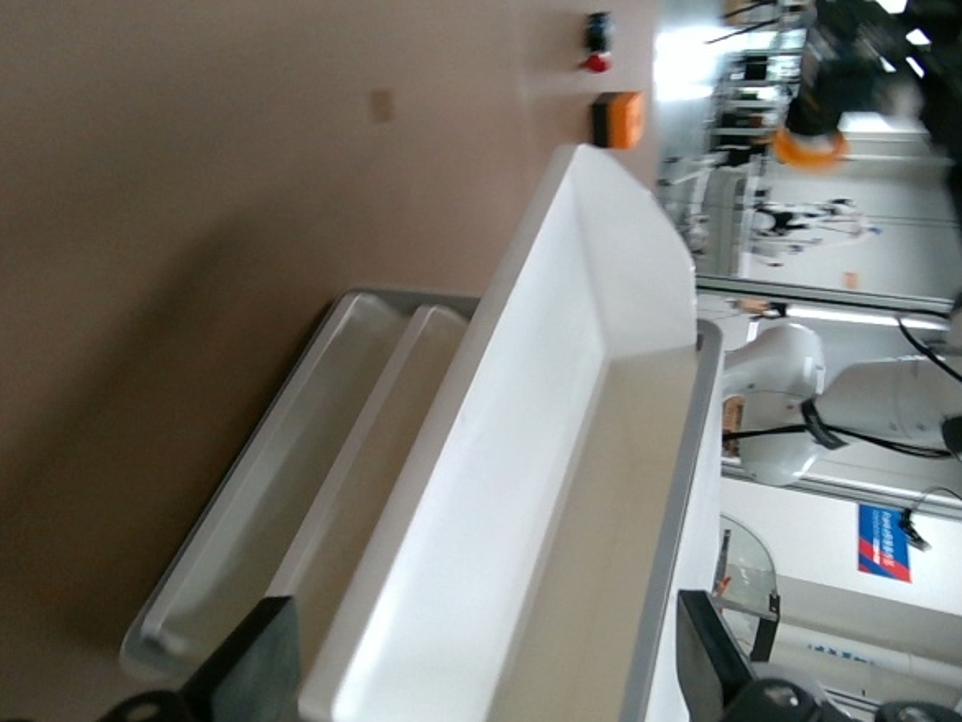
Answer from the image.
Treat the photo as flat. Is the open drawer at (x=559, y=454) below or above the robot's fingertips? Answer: Above
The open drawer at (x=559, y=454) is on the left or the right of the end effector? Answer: Right
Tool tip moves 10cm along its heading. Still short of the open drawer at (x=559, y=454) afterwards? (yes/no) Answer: Yes
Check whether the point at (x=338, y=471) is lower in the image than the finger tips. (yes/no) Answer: No
